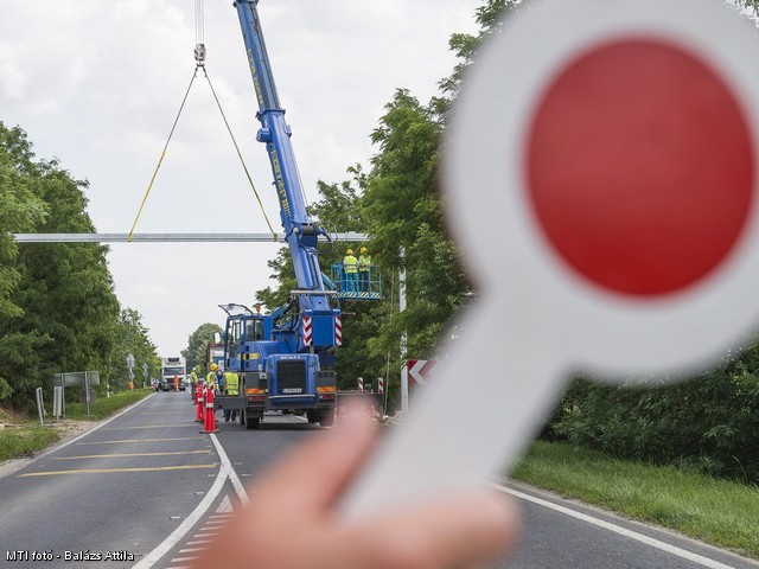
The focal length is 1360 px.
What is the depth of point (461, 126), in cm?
61.2
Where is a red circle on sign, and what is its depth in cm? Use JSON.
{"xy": [639, 166], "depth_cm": 61.0}
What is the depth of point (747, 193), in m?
0.611
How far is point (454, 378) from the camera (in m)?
0.610
